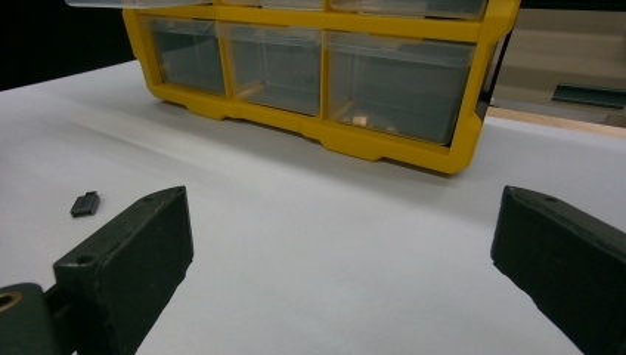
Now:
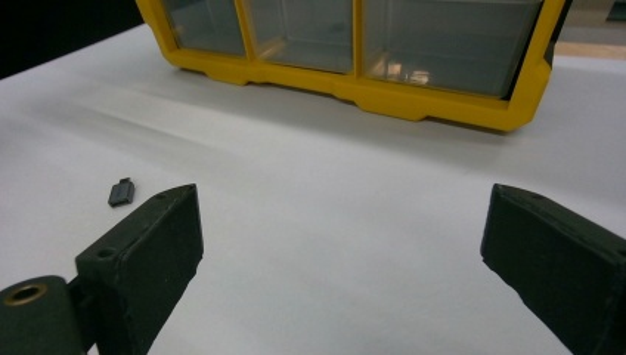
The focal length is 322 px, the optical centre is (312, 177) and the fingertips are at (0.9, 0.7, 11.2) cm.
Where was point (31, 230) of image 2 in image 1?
out of view
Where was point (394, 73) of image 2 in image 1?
[356, 118]
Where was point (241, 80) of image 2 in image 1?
[218, 115]
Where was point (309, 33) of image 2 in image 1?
[285, 80]
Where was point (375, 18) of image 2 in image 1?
[341, 71]
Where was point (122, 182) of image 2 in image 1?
[88, 195]
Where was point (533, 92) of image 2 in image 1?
[468, 140]
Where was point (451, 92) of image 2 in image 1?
[403, 137]
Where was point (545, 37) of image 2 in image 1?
[474, 96]
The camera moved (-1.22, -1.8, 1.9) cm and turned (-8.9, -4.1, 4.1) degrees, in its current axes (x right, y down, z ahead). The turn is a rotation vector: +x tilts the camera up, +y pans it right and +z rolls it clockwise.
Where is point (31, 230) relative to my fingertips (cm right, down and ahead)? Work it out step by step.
In image 1: out of view, so can't triangulate
Depth by eye ≈ 21.8 cm
Right of the camera ≈ -19.2 cm
Down from the camera ≈ 3.6 cm
From the fingertips = (right, down, depth) - fingertips = (-19.2, 3.6, 21.8) - (0.9, 0.7, 11.2) = (-20.1, 2.9, 10.6) cm
Would closing now pinch that exact spot? no
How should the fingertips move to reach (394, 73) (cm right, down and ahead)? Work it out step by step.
In image 1: (356, 118)
Lens distortion: small, but there's too little parallax to triangulate reliably
Depth by eye ≈ 26.3 cm
Right of the camera = (x - centre x) × depth / focal length = (394 - 312) × 26.3 / 322 = 6.7 cm
Down from the camera = (y - centre y) × depth / focal length = (73 - 177) × 26.3 / 322 = -8.5 cm
From the fingertips = (right, down, depth) - fingertips = (6.7, -8.5, 26.3) - (0.9, 0.7, 11.2) = (5.8, -9.2, 15.1) cm
Would closing now pinch that exact spot? no
